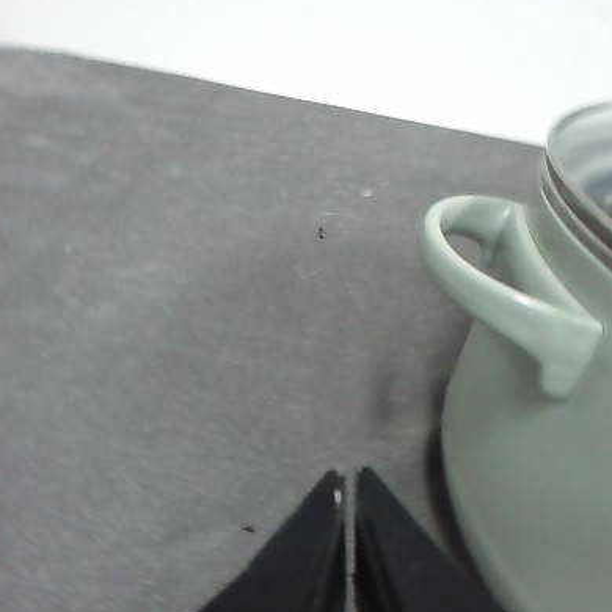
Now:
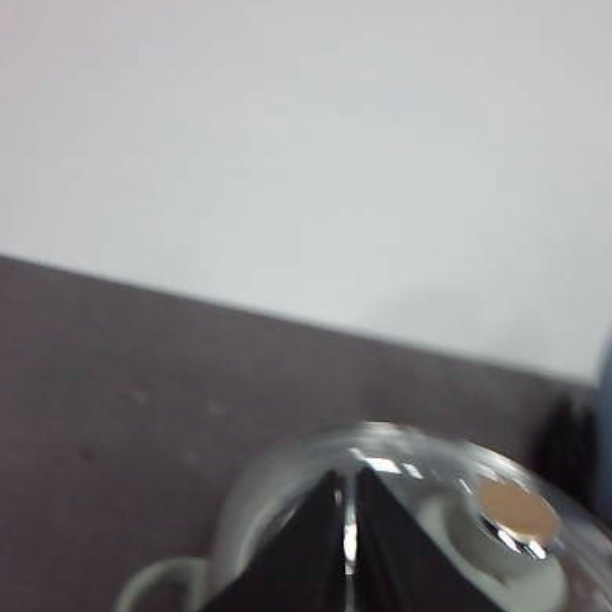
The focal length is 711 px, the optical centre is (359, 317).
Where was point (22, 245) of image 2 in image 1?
[229, 66]
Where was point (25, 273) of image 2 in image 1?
[234, 95]
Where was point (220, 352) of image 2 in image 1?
[443, 162]
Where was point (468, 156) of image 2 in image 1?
out of view
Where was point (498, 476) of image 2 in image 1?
out of view
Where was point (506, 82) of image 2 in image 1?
out of view
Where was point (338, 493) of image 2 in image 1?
on the gripper
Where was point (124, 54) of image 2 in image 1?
out of view
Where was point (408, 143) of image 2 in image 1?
out of view
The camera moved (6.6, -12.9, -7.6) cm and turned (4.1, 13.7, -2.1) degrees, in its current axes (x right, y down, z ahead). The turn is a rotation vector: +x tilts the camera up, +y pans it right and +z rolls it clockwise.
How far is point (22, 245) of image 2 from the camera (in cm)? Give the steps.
Match in image 1: (229, 66)
Lens distortion: small
With the camera's turn undone = (229, 66) rotated by (-4.1, -13.7, 2.1) degrees = (56, 98)
Parallax in y = 98 - 245 = -147 px
Pixels from centre = 98 - 317 = -219 px
Depth = (focal length × move down - pixels from centre × move ahead) / parallax = (711 × (-12.9) - (-219) × (-7.6)) / (-147) = (-9171.9 - 1664.4) / (-147) = -10836.3 / (-147) = 73.7 cm
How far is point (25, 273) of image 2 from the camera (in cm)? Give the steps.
Match in image 1: (234, 95)
Lens distortion: small
With the camera's turn undone = (234, 95) rotated by (-4.1, -13.7, 2.1) degrees = (60, 128)
Parallax in y = 128 - 273 = -145 px
Pixels from centre = 128 - 317 = -189 px
Depth = (focal length × move down - pixels from centre × move ahead) / parallax = (711 × (-12.9) - (-189) × (-7.6)) / (-145) = (-9171.9 - 1436.4) / (-145) = -10608.3 / (-145) = 73.2 cm
